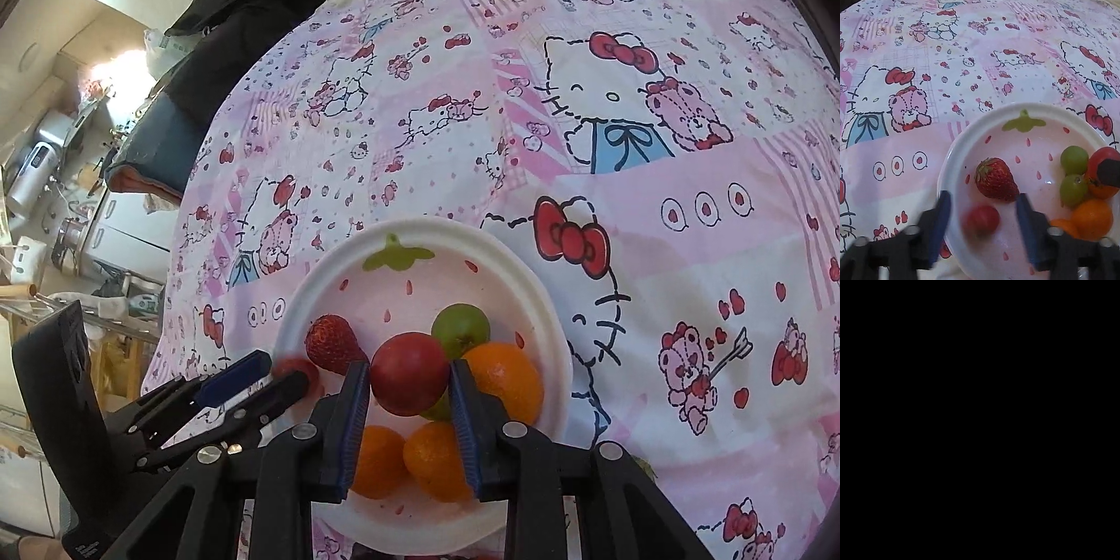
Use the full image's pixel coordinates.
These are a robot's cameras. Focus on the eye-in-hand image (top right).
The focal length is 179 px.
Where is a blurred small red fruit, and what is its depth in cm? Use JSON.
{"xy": [982, 220], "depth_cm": 13.5}
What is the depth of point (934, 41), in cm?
23.8
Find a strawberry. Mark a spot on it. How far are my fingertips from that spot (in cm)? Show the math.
Where the fingertips would meet: pixel (982, 198), depth ≈ 13.1 cm
Strawberry: pixel (996, 179), depth ≈ 14.5 cm
Forward = object depth − fingertip depth = 14.5 − 13.1 = 1.4 cm
Right of the fingertips ≈ 1.2 cm
Down from the fingertips ≈ -1.2 cm
Total distance = √(forward² + right² + down²) = √(1.4² + 1.2² + (-1.2)²) = 2.2 cm
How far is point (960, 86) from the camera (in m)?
0.20
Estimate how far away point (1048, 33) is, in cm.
27.1
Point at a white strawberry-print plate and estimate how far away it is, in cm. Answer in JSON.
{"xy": [970, 137], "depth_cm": 16.5}
